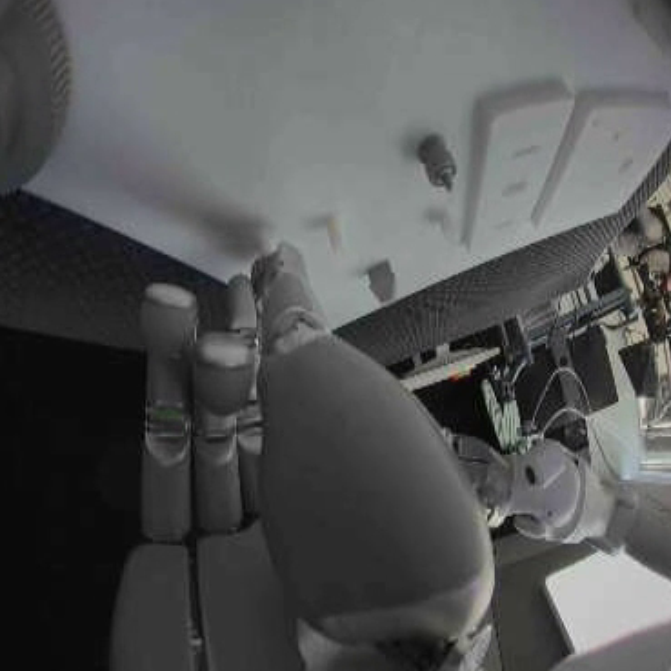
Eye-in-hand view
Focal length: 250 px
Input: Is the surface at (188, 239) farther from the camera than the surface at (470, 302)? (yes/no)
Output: No.
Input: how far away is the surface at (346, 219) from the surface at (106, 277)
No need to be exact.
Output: 6 in.
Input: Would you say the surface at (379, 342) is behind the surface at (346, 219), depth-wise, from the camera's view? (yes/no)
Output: Yes.
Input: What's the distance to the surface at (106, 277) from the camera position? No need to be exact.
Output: 4 in.
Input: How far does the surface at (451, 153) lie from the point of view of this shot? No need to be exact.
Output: 4 in.
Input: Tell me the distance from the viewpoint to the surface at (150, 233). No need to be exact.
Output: 4 in.
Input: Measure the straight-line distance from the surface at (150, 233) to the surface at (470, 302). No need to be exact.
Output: 15 in.
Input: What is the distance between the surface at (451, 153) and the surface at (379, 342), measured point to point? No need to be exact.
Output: 13 in.
